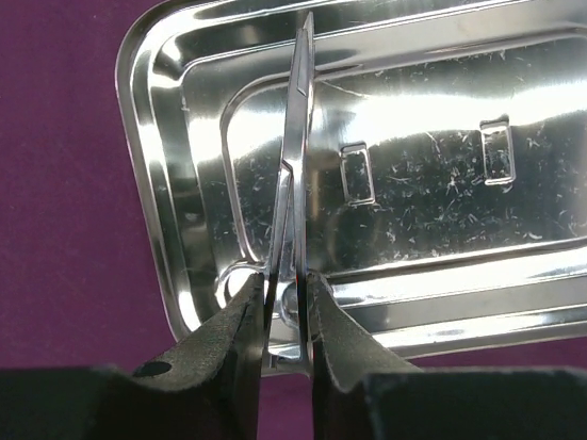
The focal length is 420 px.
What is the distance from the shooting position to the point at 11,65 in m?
0.186

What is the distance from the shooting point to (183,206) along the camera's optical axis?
18.9 centimetres

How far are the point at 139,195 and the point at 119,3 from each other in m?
0.082

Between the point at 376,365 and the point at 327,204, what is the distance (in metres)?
0.116

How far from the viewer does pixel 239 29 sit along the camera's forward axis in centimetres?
17.2

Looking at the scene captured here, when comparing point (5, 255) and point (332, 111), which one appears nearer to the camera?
point (332, 111)

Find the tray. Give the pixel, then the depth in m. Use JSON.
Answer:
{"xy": [443, 196], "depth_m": 0.177}

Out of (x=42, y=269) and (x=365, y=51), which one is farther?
(x=42, y=269)

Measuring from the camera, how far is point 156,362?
0.250 feet

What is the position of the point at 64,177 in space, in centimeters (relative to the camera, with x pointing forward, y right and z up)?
(19.3, -10.5, 2.0)

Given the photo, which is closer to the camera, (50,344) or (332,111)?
(332,111)

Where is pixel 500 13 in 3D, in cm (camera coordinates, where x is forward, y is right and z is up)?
(16.1, 8.3, 8.3)

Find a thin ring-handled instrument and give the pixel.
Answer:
(303, 111)

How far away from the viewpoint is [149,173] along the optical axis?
186mm

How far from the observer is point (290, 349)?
19.0cm

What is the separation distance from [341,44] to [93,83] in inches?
4.31

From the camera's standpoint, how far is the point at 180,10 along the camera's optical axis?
0.172 meters

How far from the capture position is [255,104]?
177 mm

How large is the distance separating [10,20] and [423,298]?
0.219 m
